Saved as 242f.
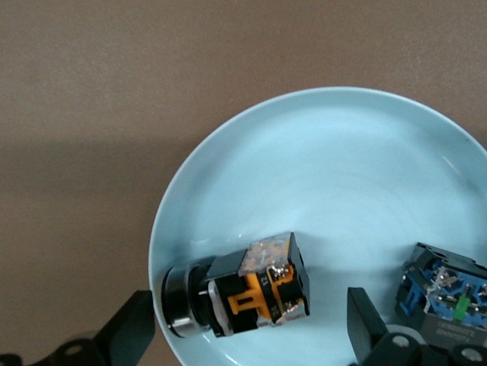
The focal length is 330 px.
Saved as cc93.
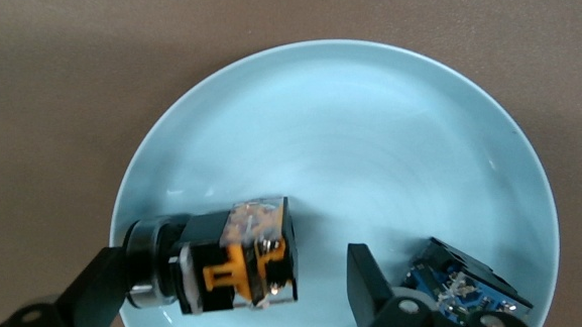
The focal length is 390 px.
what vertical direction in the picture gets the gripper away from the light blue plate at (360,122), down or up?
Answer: Down.
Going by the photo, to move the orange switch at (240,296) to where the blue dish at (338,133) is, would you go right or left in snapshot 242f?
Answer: Right.
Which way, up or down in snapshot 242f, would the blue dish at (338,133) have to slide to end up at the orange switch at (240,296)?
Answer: Down.
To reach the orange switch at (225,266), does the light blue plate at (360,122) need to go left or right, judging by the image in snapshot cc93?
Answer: Left.
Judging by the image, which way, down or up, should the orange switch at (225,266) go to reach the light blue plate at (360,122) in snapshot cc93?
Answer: Up.
